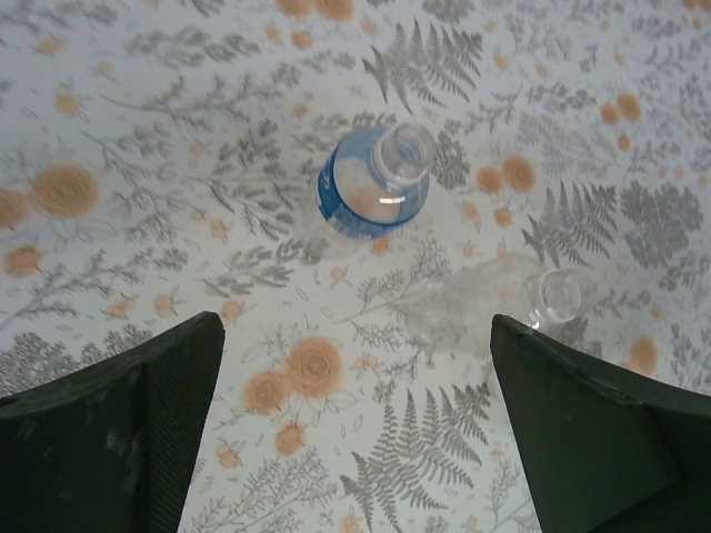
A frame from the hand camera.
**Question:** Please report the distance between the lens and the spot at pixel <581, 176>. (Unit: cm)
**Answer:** The camera is 48.4 centimetres from the spot at pixel <581, 176>.

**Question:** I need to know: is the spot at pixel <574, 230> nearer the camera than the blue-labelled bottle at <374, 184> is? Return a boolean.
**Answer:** False

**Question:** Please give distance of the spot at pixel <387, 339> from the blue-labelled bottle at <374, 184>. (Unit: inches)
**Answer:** It's about 6.5 inches.

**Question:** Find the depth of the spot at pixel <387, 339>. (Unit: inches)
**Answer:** 14.4 inches from the camera.

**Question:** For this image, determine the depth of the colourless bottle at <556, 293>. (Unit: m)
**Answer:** It's about 0.245 metres away.

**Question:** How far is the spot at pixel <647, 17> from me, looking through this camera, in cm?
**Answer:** Close to 58.6 centimetres.

